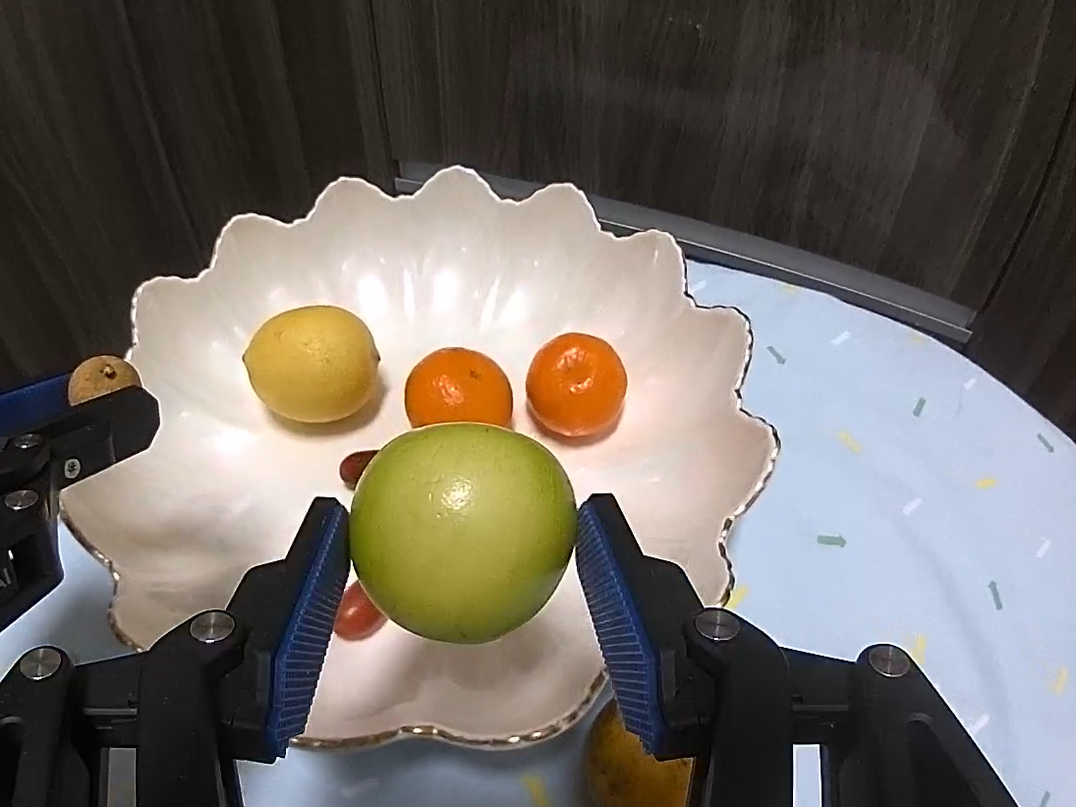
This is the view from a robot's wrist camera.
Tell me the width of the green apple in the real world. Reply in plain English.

Maybe 1.7 inches.

